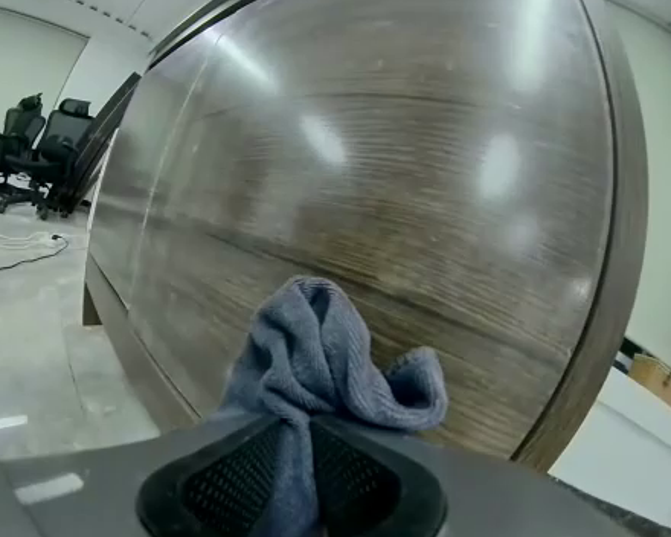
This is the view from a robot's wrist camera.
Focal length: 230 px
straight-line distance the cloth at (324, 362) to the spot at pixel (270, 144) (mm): 131
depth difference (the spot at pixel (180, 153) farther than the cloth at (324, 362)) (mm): 91
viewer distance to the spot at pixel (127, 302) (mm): 222
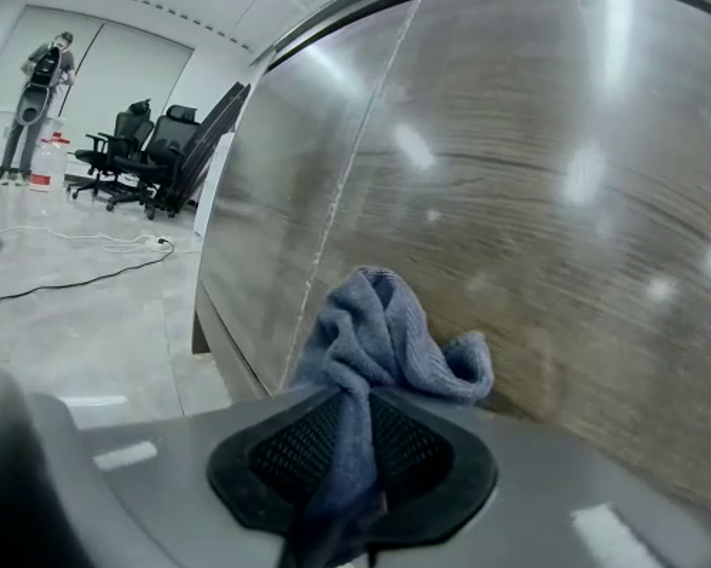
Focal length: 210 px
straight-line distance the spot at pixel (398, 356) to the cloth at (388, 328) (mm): 15
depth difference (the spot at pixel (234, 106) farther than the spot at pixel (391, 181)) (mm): 1637
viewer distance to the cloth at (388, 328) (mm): 106
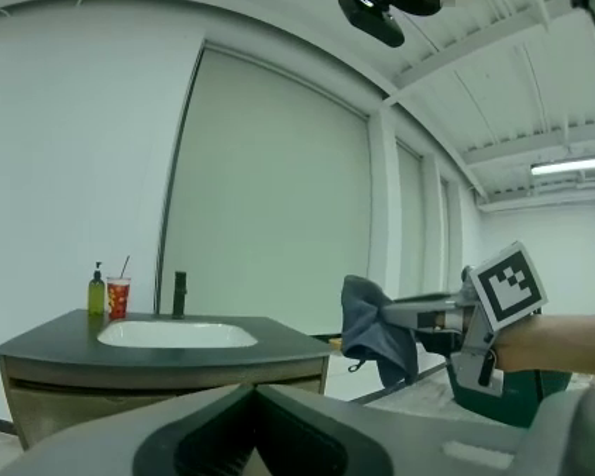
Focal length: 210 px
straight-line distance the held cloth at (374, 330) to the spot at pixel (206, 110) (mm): 1411
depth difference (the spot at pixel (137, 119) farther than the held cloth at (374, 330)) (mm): 492
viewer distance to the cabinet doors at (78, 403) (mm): 176
